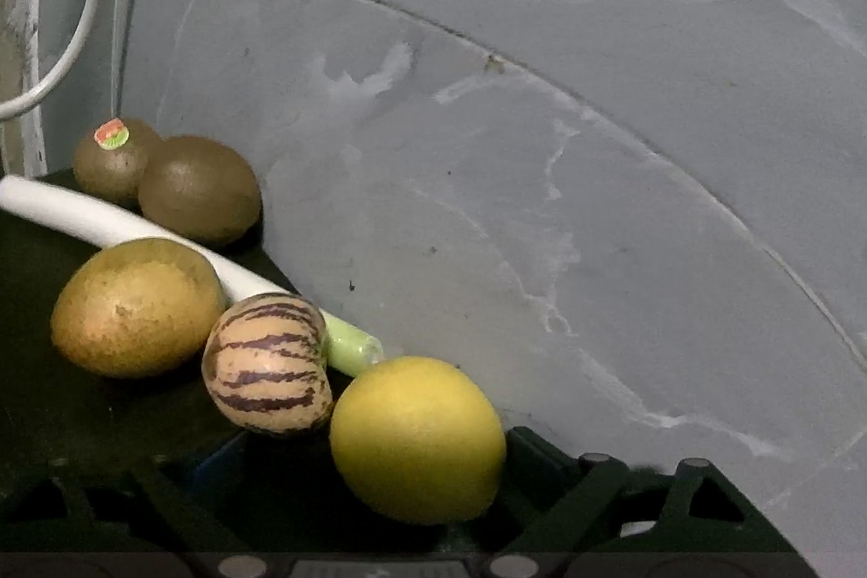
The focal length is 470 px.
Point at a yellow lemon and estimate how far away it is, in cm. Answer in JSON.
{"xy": [416, 439], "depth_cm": 13.2}
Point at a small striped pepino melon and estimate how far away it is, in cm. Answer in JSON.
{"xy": [268, 364], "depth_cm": 14.2}
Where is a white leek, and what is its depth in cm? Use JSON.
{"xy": [125, 229], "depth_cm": 19.3}
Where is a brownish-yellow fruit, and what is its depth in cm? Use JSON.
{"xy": [137, 305], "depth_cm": 14.0}
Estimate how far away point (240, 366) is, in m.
0.141
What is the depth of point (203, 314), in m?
0.157
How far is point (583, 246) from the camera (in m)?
0.119
